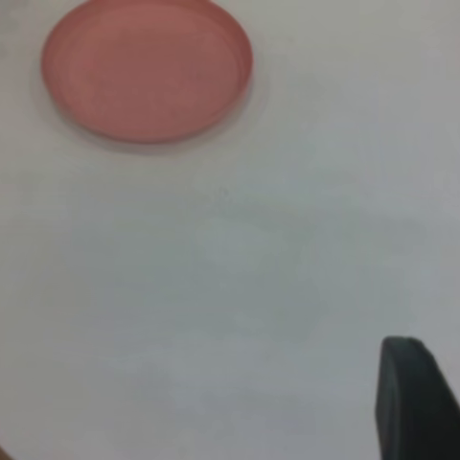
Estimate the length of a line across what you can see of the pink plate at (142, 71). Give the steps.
Actual size ≈ 20.1 cm
Edges: (42, 71), (251, 71)
Size in the image = 251 − 42 = 209 px
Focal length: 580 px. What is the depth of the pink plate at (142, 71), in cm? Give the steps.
Depth = focal length × actual size / size in the image = 580 × 20.1 / 209 = 55.8 cm
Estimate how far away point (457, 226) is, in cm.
50.3
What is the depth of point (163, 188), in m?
0.511
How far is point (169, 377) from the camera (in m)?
0.425
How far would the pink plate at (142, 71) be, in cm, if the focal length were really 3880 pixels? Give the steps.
Depth = focal length × actual size / size in the image = 3880 × 20.1 / 209 = 373.1 cm
